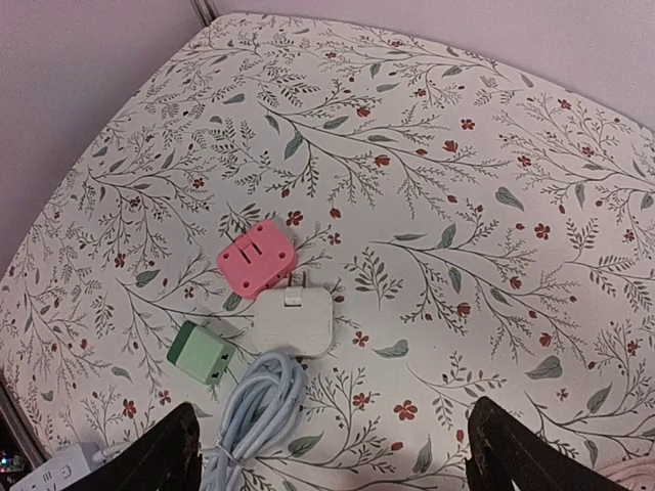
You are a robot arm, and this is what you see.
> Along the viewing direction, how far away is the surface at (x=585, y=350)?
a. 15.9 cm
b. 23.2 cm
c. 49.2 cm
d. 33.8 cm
b
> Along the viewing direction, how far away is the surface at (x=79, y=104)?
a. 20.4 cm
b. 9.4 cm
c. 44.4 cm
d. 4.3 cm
c
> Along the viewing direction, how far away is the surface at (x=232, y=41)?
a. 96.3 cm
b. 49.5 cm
b
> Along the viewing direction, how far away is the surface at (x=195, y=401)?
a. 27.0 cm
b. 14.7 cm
a
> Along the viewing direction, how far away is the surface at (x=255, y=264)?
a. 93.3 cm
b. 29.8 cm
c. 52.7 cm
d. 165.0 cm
b
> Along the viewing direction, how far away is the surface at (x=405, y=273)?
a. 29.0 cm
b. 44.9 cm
a
